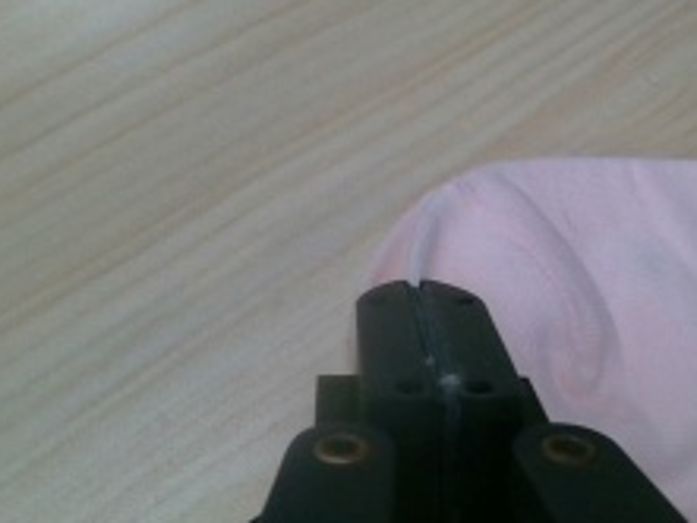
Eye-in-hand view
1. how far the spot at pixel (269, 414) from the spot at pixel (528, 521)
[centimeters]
9 centimeters
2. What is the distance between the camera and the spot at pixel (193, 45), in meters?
0.18 meters
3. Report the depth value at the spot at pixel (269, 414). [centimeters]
15 centimeters
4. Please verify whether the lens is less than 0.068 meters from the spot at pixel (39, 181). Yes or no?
No
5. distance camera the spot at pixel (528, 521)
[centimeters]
7 centimeters
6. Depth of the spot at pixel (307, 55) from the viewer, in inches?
7 inches
